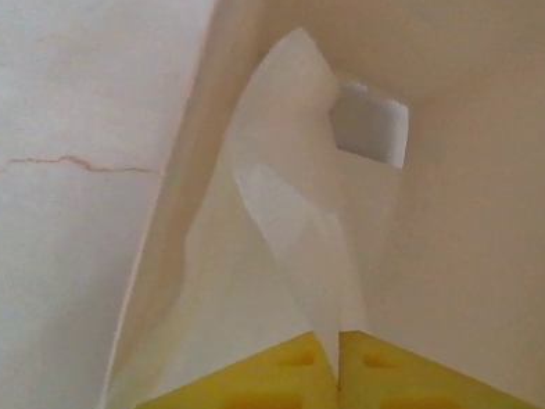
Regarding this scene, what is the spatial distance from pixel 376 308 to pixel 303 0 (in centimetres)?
6.7

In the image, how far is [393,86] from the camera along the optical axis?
118 mm

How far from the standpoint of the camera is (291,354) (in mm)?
83

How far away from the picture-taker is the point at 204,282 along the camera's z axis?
11.9cm

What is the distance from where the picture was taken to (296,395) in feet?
0.236

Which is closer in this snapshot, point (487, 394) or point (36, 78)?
point (487, 394)

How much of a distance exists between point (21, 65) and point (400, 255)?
116mm

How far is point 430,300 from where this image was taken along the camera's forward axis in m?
0.110

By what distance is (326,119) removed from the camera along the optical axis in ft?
0.395

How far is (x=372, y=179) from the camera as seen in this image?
121 millimetres

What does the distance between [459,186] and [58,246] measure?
11.0cm

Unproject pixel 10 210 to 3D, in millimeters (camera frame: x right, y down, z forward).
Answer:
(-70, 1, 156)

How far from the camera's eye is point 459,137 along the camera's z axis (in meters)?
0.109

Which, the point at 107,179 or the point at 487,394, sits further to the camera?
the point at 107,179

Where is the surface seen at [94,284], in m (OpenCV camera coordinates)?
(-0.049, 0.022, 0.161)

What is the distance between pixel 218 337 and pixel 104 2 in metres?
0.104

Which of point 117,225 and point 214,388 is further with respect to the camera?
point 117,225

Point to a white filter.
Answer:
[294,192]
